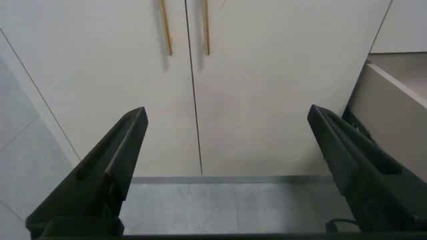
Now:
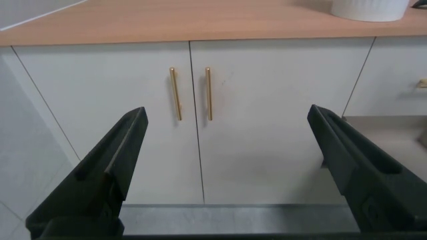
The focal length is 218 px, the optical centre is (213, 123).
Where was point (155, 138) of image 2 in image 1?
[141, 85]
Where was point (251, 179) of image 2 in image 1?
[256, 143]
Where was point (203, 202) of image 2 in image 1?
[200, 174]
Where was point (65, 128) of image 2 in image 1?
[34, 71]
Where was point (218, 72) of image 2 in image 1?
out of view
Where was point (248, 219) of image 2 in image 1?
[252, 195]
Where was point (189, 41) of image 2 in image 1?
out of view
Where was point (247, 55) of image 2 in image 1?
out of view
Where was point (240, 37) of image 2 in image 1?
out of view
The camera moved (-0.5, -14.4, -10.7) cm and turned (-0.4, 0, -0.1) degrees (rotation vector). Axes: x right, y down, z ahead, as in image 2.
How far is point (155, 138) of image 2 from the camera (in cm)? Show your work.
Same point in image 1: (141, 85)
Lens distortion: small
With the camera's turn undone = (141, 85) rotated by (0.4, 0, 0.1) degrees = (141, 83)
Parallax in y = 83 - 138 = -55 px
Pixels from centre = 83 - 123 = -40 px
Depth = (focal length * move down - pixels from centre * move ahead) / parallax = (218 * (-14.4) - (-40) * (-10.7)) / (-55) = (-3139.2 - 428) / (-55) = -3567.2 / (-55) = 64.9 cm
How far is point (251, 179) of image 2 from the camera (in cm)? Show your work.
Same point in image 1: (256, 143)
Lens distortion: small
With the camera's turn undone = (256, 143) rotated by (0.4, 0, 0.1) degrees = (256, 142)
Parallax in y = 142 - 179 = -37 px
Pixels from centre = 142 - 123 = 19 px
Depth = (focal length * move down - pixels from centre * move ahead) / parallax = (218 * (-14.4) - 19 * (-10.7)) / (-37) = (-3139.2 - (-203.3)) / (-37) = -2935.9 / (-37) = 79.3 cm
